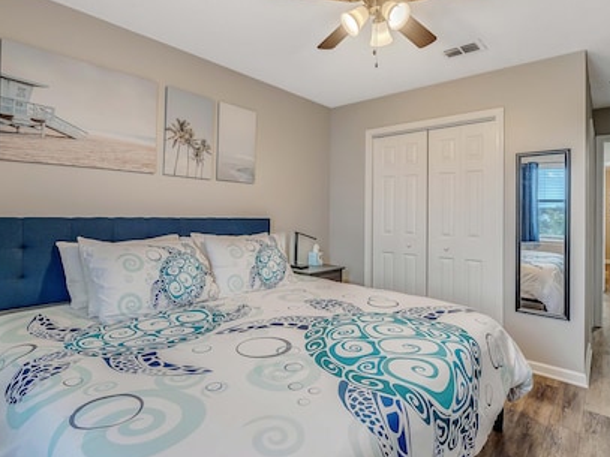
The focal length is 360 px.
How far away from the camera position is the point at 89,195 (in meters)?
2.54

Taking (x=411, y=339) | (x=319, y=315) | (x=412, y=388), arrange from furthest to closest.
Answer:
(x=319, y=315) > (x=411, y=339) > (x=412, y=388)

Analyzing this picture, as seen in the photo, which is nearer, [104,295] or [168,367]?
[168,367]

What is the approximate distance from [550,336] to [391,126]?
95.8 inches

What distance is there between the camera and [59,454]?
0.94 meters

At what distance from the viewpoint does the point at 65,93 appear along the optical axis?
241 centimetres

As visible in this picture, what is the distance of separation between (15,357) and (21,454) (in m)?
0.56

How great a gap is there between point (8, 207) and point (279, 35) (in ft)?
6.60

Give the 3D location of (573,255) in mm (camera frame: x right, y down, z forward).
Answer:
(2107, 209, 2644)

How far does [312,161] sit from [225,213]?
1.30 metres

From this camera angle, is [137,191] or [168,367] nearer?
[168,367]

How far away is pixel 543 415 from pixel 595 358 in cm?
143

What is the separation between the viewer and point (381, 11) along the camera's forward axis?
182 centimetres

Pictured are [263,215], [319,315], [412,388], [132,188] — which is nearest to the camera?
[412,388]

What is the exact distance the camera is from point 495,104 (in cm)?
304

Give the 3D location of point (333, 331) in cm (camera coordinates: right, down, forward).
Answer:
(14, 47, 163)

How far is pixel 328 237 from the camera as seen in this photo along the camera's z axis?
14.2 ft

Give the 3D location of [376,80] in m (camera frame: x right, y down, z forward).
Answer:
(0.71, -1.41, 3.40)

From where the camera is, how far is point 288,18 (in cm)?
239

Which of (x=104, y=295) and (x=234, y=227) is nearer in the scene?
(x=104, y=295)

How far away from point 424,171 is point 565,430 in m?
2.35

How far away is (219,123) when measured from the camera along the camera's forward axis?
3.20 m

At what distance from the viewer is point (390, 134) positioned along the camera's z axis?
12.4ft
